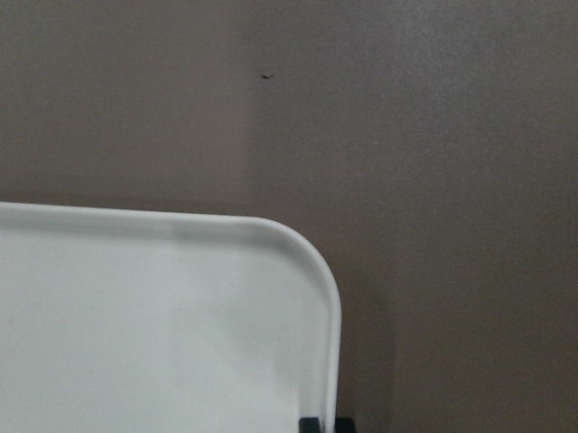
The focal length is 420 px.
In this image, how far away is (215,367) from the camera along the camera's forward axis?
163 mm

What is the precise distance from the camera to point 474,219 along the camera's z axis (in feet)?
0.499

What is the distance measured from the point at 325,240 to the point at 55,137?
133mm

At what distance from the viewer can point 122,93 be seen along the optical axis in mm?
186

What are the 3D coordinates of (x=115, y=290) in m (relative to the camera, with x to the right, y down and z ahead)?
(-0.073, 0.031, 0.174)

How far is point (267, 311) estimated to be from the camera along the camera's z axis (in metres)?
0.162

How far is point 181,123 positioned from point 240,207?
0.045 meters

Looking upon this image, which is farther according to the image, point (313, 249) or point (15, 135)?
point (15, 135)

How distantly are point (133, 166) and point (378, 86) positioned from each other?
0.357ft

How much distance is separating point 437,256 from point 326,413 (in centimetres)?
7.1

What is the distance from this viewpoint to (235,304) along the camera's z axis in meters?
0.164

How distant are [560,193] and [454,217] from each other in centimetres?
3.6

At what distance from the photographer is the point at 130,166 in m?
0.183

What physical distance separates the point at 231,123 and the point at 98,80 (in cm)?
6.8

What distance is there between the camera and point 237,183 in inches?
6.77

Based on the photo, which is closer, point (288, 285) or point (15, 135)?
point (288, 285)

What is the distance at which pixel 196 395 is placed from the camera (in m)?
0.164

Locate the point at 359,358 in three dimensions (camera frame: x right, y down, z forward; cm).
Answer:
(2.6, 5.4, 15.8)

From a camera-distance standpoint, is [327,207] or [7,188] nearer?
[327,207]

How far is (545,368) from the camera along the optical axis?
5.69 inches

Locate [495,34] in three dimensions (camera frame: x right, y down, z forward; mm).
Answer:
(76, -67, 154)
